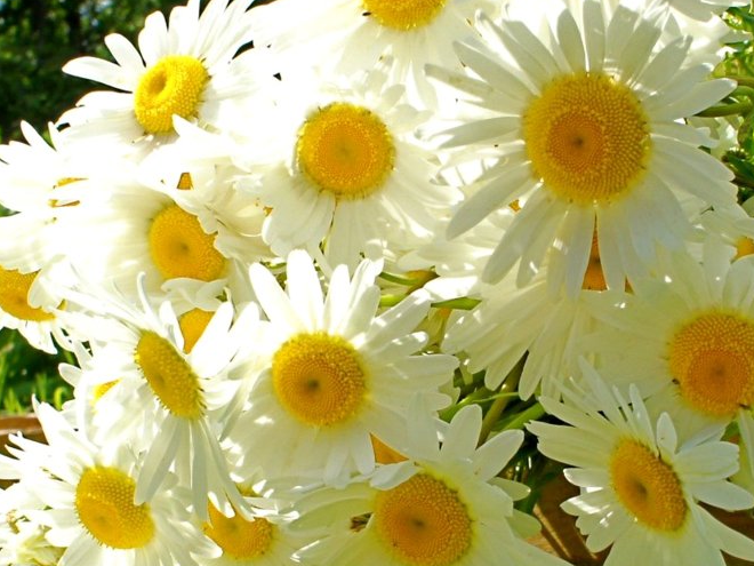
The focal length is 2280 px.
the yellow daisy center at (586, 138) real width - 0.032 m
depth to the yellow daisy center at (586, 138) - 0.556 m
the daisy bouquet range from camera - 0.593 m
